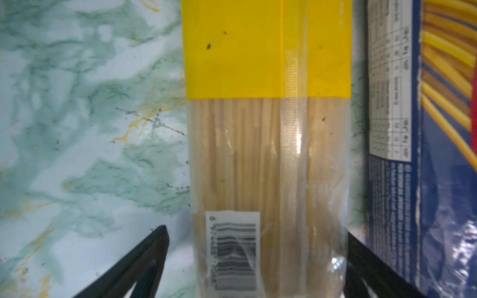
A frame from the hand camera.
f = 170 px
In image coordinates, must the dark blue Barilla pack @ column 438, row 154 move up or down to reach the yellow-topped spaghetti pack @ column 266, row 52?
(A) up (B) down
A

Select right or left: where is the dark blue Barilla pack @ column 438, row 154 relative to the yellow-topped spaghetti pack @ column 266, row 52 in the photo?
(A) left (B) right
B

